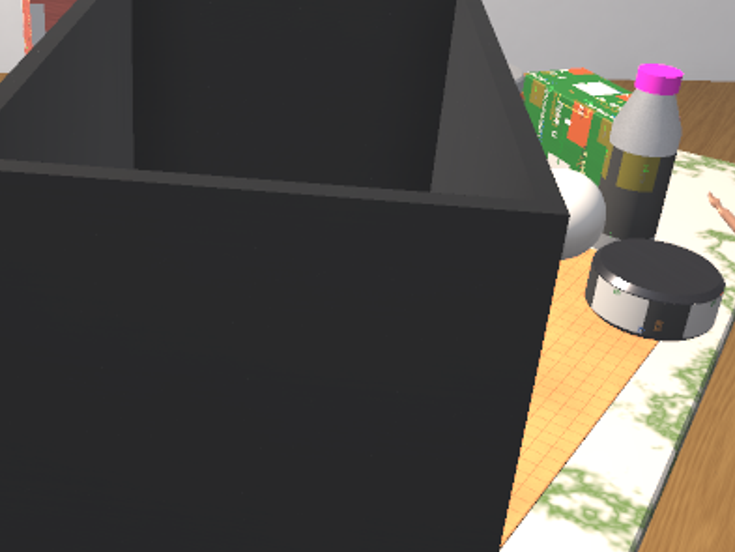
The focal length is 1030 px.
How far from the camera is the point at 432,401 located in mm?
355

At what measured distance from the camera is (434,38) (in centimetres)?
59.0

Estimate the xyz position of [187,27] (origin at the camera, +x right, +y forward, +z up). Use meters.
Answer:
(-0.103, 0.584, 0.143)

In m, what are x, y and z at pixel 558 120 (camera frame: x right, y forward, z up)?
(0.159, 0.883, 0.130)

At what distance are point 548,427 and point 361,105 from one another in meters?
0.21

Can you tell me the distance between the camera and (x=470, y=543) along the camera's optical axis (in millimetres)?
386

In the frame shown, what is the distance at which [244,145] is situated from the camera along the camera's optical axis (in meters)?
0.62

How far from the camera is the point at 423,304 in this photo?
33.6cm

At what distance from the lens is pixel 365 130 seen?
0.62 m

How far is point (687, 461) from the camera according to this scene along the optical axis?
6.523 ft

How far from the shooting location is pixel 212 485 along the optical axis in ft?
1.22

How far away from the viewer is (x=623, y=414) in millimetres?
620

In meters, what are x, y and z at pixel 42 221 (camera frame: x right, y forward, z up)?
(-0.103, 0.320, 0.017)

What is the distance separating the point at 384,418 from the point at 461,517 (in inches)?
2.05
